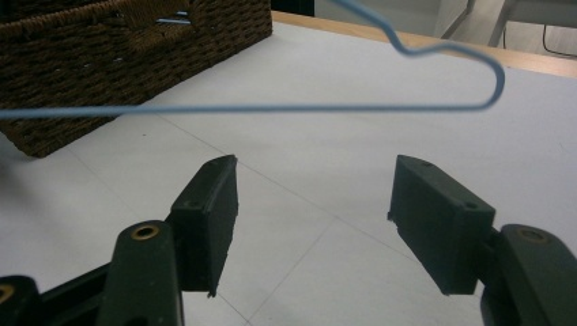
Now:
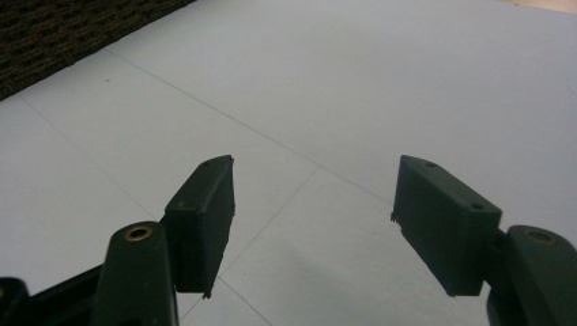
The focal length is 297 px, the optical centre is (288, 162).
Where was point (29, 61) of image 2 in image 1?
[79, 119]
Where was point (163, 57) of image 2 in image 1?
[193, 114]
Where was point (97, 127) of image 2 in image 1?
[135, 177]
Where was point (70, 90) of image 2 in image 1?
[111, 143]
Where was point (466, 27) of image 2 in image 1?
[464, 88]
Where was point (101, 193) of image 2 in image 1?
hidden
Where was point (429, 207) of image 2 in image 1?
on the gripper
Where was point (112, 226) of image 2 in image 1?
hidden
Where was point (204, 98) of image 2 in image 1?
[230, 152]
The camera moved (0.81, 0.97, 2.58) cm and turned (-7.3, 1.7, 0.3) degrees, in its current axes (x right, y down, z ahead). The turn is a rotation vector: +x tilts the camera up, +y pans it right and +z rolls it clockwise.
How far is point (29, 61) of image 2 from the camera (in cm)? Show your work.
In image 1: (79, 119)
Lens distortion: small
With the camera's turn undone = (79, 119) rotated by (7.3, -1.7, -0.3) degrees = (59, 79)
Disparity in x = 59 - 29 = 30 px
Pixels from centre = 59 - 288 = -229 px
Depth = (focal length * move right - pixels from centre * move ahead) / disparity = (297 * 0.81 - (-229) * 2.58) / 30 = (240.57 - (-590.82)) / 30 = 831.39 / 30 = 27.7 cm
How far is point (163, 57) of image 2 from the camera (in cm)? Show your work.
In image 1: (193, 114)
Lens distortion: small
With the camera's turn undone = (193, 114) rotated by (7.3, -1.7, -0.3) degrees = (180, 74)
Disparity in x = 180 - 163 = 17 px
Pixels from centre = 180 - 288 = -108 px
Depth = (focal length * move right - pixels from centre * move ahead) / disparity = (297 * 0.81 - (-108) * 2.58) / 17 = (240.57 - (-278.64)) / 17 = 519.21 / 17 = 30.5 cm
